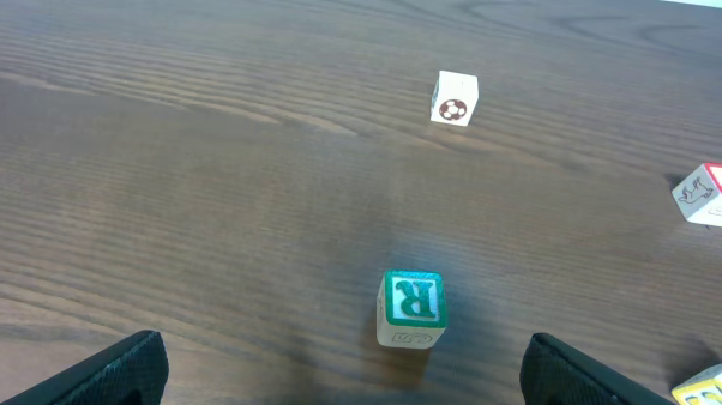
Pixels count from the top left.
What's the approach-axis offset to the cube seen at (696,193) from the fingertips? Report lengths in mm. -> 178 mm
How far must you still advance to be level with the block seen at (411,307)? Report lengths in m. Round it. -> 0.08 m
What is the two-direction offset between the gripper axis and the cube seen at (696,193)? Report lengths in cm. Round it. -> right: 25 cm, then down: 3 cm
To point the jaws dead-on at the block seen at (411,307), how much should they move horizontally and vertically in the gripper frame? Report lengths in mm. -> right: 35 mm, then down: 51 mm
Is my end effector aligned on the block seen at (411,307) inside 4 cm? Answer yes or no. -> no
